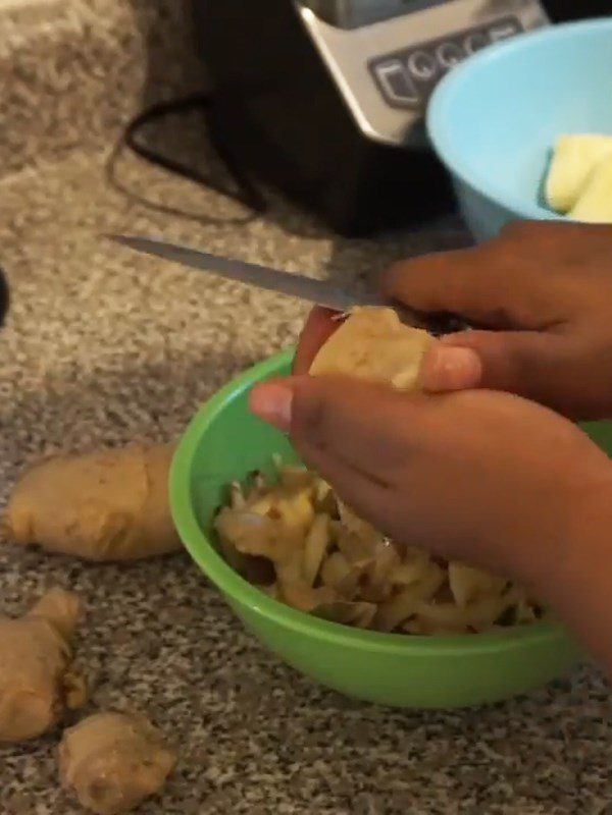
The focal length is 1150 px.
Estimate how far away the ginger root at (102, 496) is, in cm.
56.6
